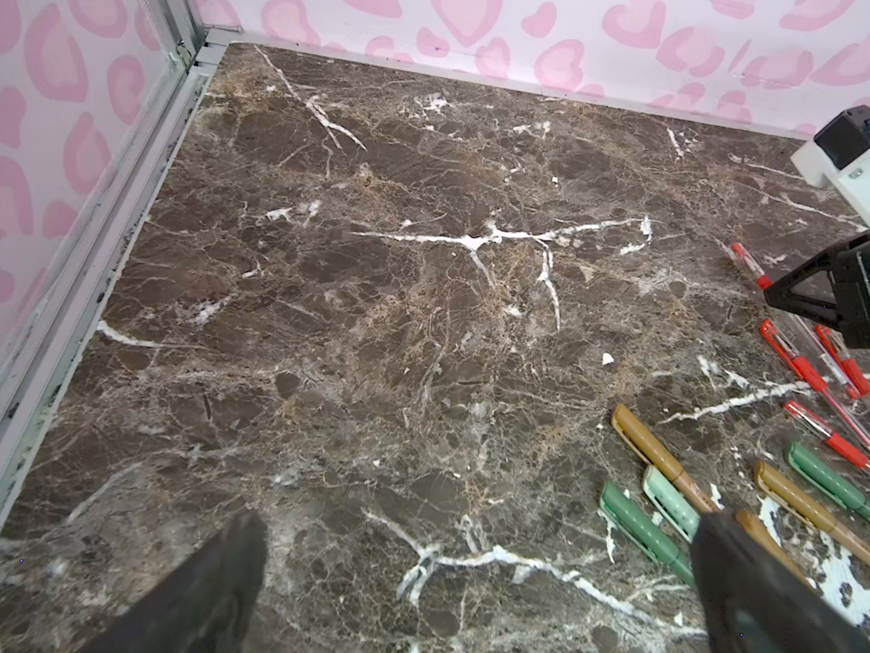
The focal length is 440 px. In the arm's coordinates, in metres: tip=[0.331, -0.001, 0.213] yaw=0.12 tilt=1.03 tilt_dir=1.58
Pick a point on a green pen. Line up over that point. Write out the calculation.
Green pen: at (798, 456)
Spot straight below the gripper: (419, 559)
Offset right in the picture: about 0.277 m
Offset up in the picture: about 0.063 m
Picture right, in the arm's axes = (cos(yaw), sin(yaw)) = (cos(0.12), sin(0.12)) = (0.993, 0.120)
Picture up, in the arm's axes = (-sin(yaw), cos(yaw)) = (-0.120, 0.993)
Move = offset right * picture right + offset up * picture up = 0.277 * (0.993, 0.120) + 0.063 * (-0.120, 0.993) = (0.268, 0.096) m
Goal = tip + move = (0.331, -0.001) + (0.268, 0.096) = (0.599, 0.095) m
Distance to move = sqrt(0.268^2 + 0.096^2) = 0.285 m
Lined up to begin with (within 0.02 m)? 0.285 >= 0.02, so no
